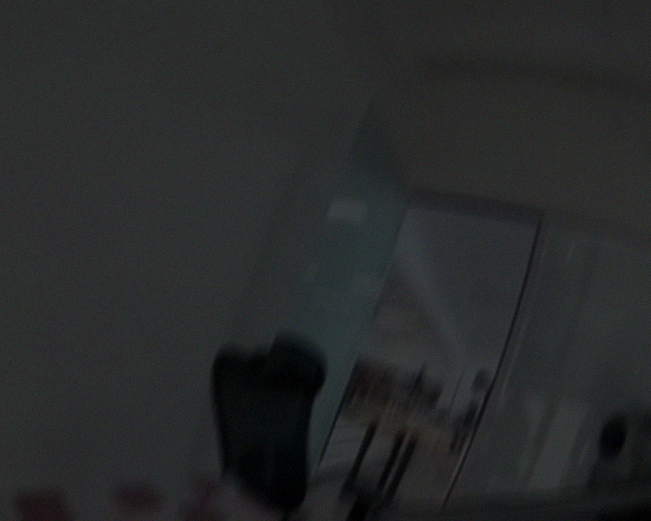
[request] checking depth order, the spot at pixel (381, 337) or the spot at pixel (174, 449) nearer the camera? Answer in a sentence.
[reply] The spot at pixel (174, 449) is the nearer one.
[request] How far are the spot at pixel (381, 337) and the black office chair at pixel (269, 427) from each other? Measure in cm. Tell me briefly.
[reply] About 222.3 centimeters, straight-line.
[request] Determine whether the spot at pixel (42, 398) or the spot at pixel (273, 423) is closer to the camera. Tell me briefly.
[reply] Looks like the spot at pixel (42, 398).
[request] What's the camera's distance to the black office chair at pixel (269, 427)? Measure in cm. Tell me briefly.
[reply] Roughly 96.2 centimeters from the viewpoint.
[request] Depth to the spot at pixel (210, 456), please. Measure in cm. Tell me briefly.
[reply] Estimated at 121.2 centimeters.
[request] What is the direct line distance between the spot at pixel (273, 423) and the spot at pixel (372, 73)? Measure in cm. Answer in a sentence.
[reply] I get 210.1 centimeters.
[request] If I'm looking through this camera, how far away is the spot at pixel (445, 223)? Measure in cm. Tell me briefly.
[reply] About 241.8 centimeters.
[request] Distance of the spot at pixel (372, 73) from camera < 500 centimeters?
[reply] yes
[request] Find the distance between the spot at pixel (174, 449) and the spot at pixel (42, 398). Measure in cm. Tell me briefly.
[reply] Around 56.7 centimeters, point to point.
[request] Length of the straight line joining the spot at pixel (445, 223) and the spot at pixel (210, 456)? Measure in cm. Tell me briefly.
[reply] Around 214.0 centimeters.
